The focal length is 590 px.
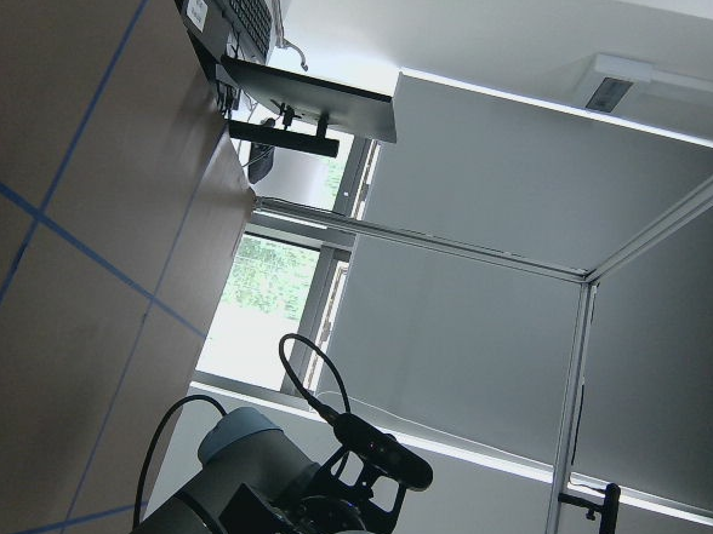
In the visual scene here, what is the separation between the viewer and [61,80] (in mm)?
692

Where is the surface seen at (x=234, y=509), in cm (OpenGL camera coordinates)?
(-8.7, -17.5, -43.6)

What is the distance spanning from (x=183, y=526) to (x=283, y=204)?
1.323 metres

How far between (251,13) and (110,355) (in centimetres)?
101.2

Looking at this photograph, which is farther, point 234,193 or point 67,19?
point 234,193

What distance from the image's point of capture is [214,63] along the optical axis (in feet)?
3.712

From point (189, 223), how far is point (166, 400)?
0.367m

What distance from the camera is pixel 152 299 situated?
106.2cm

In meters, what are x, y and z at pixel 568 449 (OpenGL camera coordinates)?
(0.580, -0.503, -1.596)

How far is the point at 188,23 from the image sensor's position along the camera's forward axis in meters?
1.058

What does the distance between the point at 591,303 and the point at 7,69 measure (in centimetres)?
153.9

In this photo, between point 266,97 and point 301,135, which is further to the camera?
point 301,135

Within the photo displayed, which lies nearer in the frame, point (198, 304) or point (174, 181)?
point (174, 181)

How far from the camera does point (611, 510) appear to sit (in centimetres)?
142.4

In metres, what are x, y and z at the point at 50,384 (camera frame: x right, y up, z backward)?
(-0.406, -0.156, -0.818)

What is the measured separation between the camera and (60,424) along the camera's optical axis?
0.863m

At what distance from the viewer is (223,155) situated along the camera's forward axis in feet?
4.073

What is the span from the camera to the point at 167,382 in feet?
3.986

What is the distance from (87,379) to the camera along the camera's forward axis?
91.2 cm

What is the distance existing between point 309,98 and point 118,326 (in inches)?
22.41

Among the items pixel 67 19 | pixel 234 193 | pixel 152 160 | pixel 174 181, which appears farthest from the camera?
pixel 234 193

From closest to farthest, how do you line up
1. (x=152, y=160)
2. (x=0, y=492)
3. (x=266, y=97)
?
(x=0, y=492)
(x=152, y=160)
(x=266, y=97)

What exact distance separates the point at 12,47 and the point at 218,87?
1.845 feet
